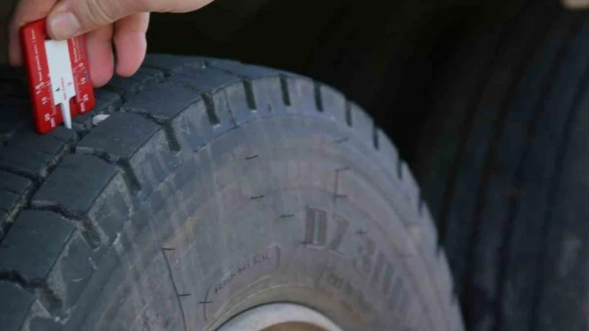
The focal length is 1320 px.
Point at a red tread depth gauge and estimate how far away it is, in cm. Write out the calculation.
Pixel: (56, 76)
Opposite edges: (41, 19), (68, 128)
Size in pixels = sqrt((68 - 41)^2 + (128 - 19)^2) = 112 px
Real size: about 6.6 cm
Distance = focal length * real size / size in pixels = 1320 * 6.6 / 112 = 77.8 cm
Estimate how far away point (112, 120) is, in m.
0.785
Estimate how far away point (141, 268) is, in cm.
73.5
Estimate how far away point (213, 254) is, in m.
0.780
